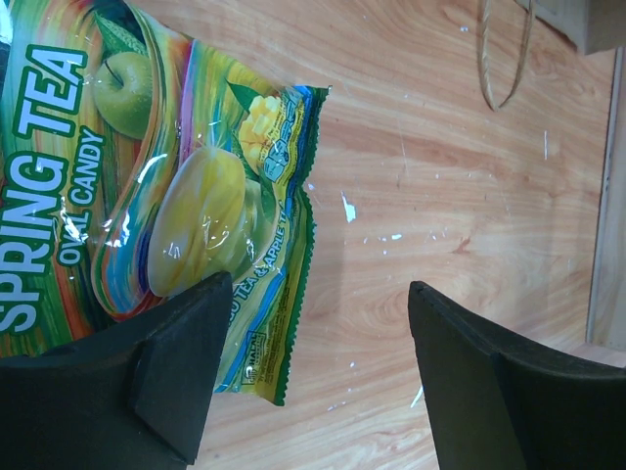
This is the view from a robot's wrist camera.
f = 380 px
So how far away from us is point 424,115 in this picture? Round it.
~0.24 meters
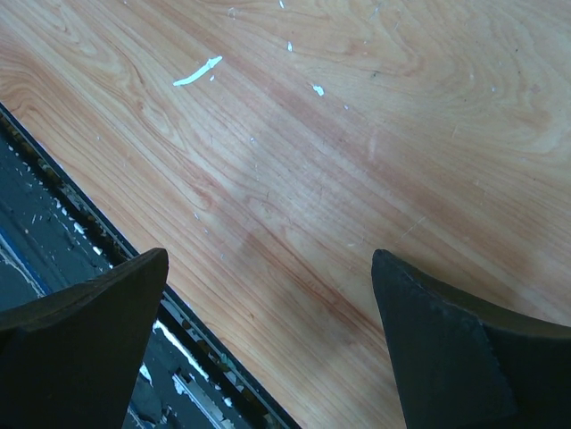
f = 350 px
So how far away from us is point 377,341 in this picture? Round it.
~0.15 meters
